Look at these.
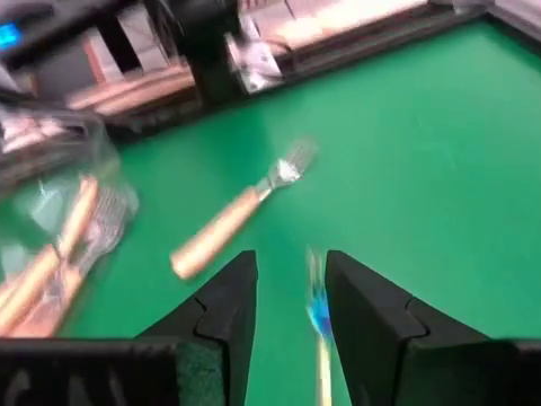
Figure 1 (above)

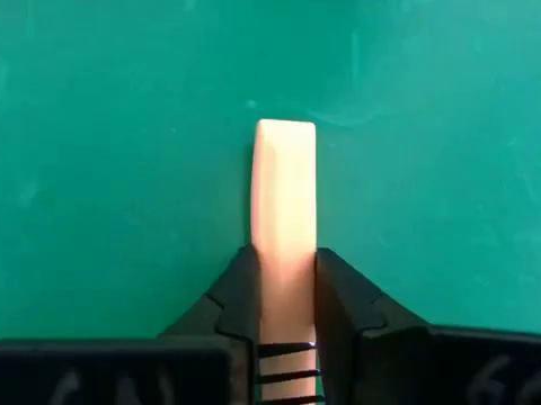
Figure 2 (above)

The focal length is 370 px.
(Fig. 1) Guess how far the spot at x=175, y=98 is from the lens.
The z-distance from the camera to the spot at x=175, y=98 is 51.6 cm.

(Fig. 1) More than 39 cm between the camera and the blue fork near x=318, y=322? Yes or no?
no

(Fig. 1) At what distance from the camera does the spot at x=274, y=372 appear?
The camera is separated from the spot at x=274, y=372 by 28.1 cm.

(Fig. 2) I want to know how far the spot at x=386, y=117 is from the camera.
Measured from the camera, the spot at x=386, y=117 is 12.5 cm away.

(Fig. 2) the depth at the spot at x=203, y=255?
The distance between the lens and the spot at x=203, y=255 is 10.3 cm.

